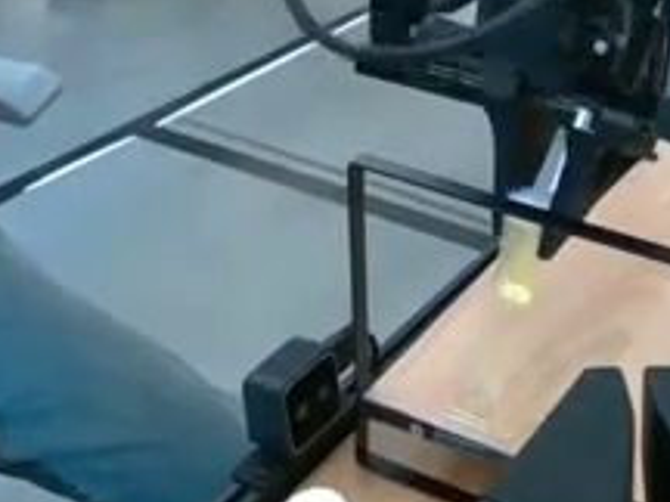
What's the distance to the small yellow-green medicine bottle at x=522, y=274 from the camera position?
54.7 centimeters
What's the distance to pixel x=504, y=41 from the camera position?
45.8 centimeters
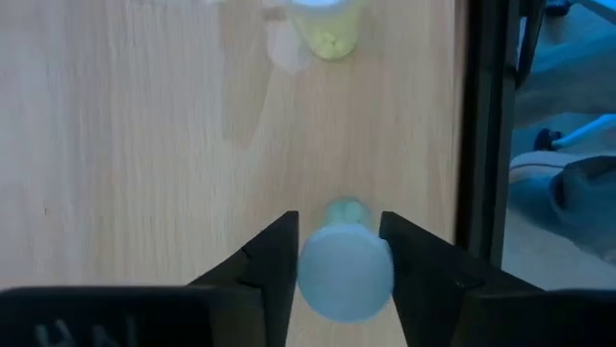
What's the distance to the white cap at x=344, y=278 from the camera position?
8.7 centimeters
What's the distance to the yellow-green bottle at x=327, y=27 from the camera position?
13.8 centimeters
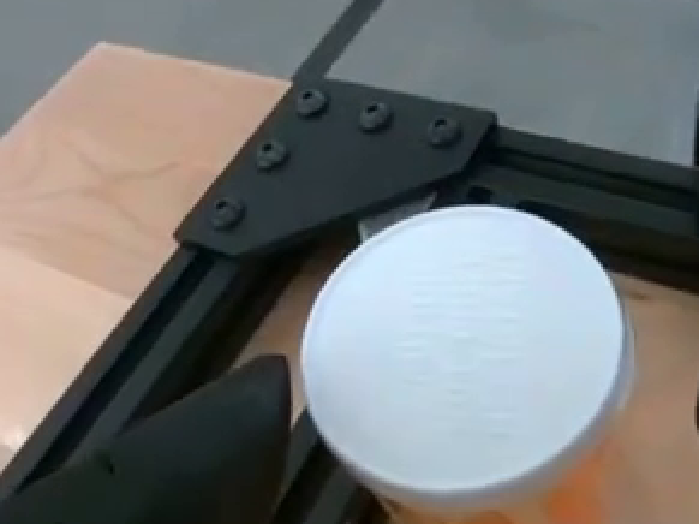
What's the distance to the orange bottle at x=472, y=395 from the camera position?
10.2 centimeters
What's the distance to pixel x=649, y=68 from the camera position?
142.1 centimeters
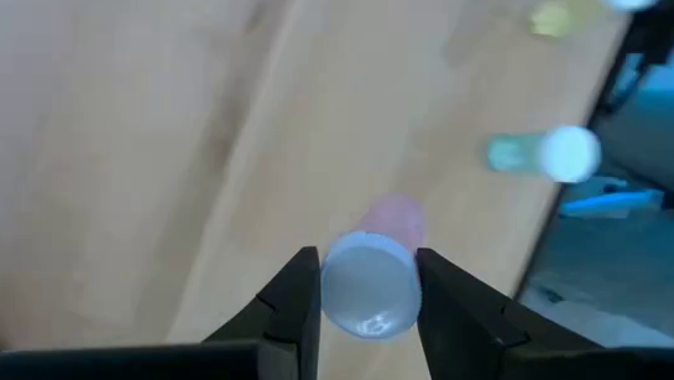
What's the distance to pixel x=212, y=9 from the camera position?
25.9 centimeters
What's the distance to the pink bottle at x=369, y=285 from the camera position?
9.6 centimeters
